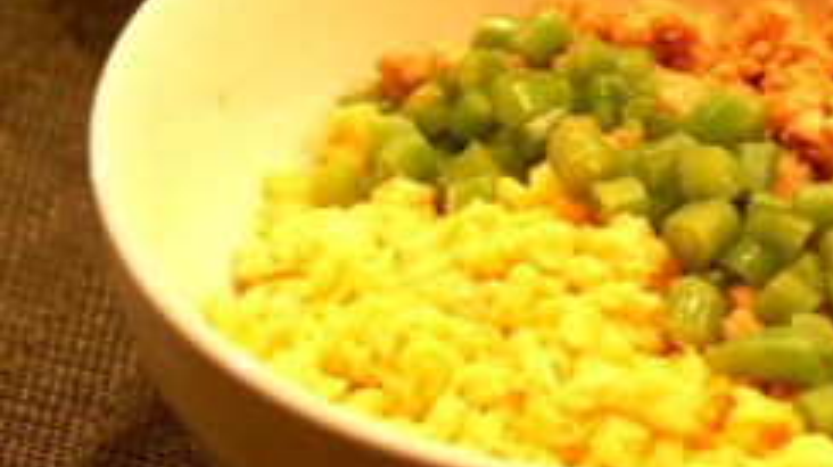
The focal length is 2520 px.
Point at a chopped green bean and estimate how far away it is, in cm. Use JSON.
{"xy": [769, 359], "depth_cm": 39.0}
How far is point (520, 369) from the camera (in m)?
0.39
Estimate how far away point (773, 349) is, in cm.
39.0
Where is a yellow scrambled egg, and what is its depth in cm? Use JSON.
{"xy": [496, 332], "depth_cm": 40.0}
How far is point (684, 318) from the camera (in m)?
0.40
